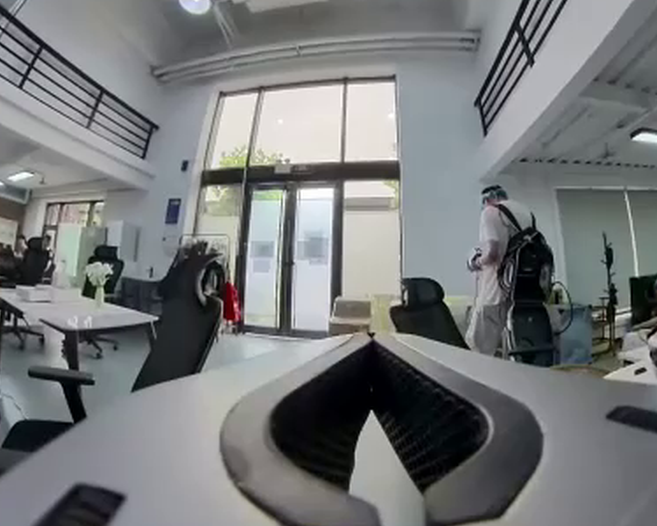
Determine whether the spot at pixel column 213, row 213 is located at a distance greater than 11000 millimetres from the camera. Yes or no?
no
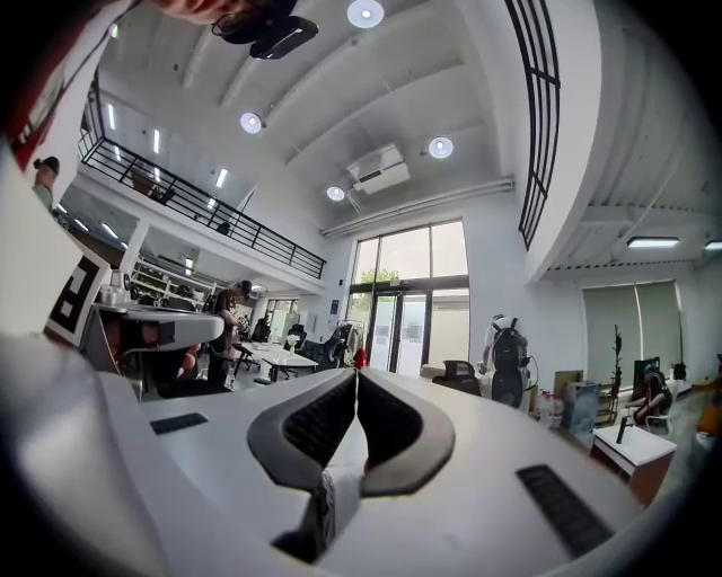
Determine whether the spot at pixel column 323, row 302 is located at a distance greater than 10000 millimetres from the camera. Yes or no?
no
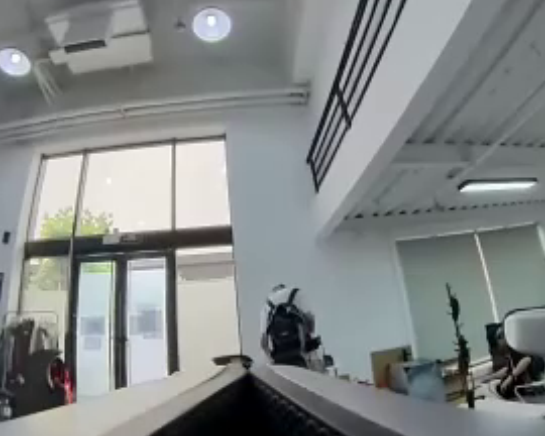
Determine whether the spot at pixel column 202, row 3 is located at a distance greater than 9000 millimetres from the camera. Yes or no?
no
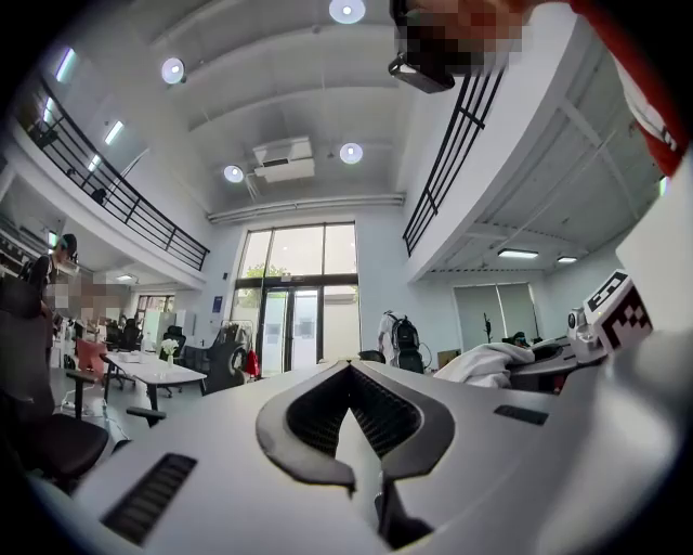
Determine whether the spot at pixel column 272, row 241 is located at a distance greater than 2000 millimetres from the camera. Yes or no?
yes
